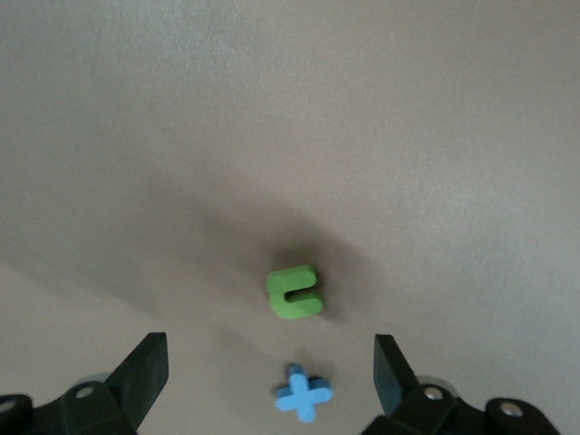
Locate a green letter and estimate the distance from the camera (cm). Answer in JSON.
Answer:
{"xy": [280, 297], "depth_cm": 16.9}

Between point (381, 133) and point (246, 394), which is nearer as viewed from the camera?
point (381, 133)

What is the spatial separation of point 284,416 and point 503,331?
0.407 feet

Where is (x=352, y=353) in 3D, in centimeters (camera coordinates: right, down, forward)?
(3.1, 6.9, 18.2)

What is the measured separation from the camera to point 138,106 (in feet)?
0.520

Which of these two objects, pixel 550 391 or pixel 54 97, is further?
pixel 550 391

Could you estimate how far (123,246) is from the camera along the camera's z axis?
17.4cm

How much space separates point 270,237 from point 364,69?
8.7cm

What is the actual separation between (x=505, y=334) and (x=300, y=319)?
0.104 meters

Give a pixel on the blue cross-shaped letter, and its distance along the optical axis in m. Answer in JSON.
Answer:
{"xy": [304, 394], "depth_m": 0.181}

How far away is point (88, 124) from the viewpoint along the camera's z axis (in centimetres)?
16.1

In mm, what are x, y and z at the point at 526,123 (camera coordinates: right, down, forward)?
(103, -43, 154)

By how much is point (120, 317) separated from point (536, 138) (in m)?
0.219

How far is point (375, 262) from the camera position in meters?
0.171

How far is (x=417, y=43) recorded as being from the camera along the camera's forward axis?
14.8 cm

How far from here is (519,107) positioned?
0.152 metres

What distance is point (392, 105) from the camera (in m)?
0.154

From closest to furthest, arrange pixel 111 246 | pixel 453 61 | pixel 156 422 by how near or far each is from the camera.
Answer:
pixel 453 61 < pixel 111 246 < pixel 156 422

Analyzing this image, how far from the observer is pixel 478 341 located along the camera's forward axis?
0.178 m
